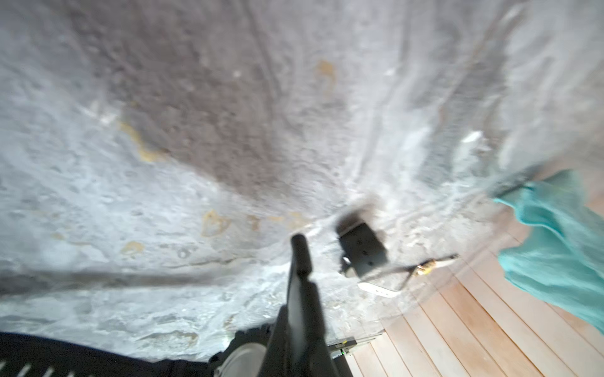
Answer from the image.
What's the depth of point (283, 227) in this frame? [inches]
I'd estimate 4.6in.
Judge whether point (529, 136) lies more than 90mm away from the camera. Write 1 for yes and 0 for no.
1
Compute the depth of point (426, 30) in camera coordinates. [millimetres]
73mm or so.
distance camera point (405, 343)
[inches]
About 25.8in from the camera.
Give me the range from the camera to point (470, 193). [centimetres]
About 18.2cm from the camera.
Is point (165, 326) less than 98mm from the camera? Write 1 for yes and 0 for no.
0
